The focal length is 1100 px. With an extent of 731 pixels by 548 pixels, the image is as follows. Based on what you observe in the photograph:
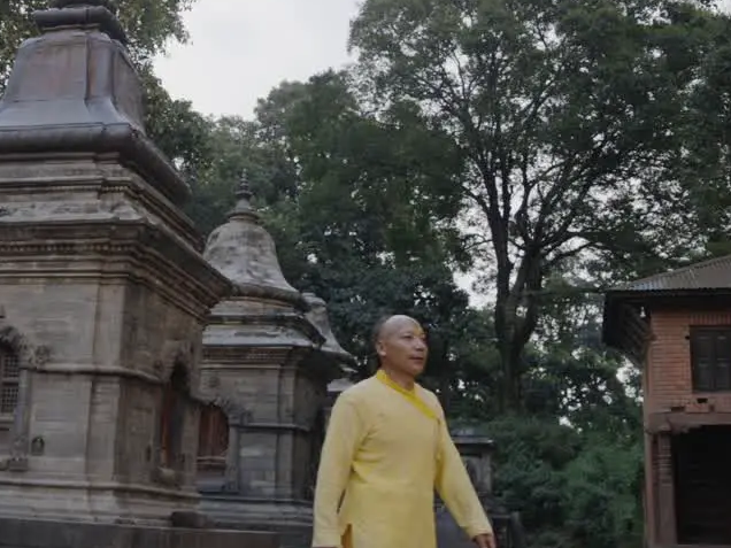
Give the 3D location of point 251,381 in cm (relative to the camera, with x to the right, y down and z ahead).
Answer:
(-217, 205, 2081)

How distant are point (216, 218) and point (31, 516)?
95.2ft

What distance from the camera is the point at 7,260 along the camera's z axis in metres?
12.4

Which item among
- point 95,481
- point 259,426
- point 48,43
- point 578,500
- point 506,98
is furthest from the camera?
point 506,98

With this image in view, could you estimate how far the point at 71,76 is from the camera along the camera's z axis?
14.0 metres

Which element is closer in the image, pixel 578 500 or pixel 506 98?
pixel 578 500

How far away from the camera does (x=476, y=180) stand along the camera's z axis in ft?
120

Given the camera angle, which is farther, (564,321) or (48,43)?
(564,321)

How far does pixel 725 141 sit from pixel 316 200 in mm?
17549

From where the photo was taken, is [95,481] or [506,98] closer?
[95,481]

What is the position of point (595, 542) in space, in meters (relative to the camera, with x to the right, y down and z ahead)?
(5.53, 6.51, 27.62)

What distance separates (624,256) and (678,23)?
7.27 meters

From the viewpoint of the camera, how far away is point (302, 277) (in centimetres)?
3596

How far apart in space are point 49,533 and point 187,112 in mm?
15588

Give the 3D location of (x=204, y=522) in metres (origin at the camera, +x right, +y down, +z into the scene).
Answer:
(-2.02, 3.10, 13.69)

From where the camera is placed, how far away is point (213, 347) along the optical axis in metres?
20.9

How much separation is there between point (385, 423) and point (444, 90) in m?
31.8

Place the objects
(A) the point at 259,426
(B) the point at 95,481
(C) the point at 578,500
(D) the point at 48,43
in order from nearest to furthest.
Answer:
1. (B) the point at 95,481
2. (D) the point at 48,43
3. (A) the point at 259,426
4. (C) the point at 578,500

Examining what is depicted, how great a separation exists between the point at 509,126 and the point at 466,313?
20.3ft

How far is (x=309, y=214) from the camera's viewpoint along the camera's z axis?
121 ft

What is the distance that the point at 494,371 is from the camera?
39183 mm

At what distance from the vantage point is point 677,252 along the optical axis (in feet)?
114

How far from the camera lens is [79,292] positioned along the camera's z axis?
12119 mm
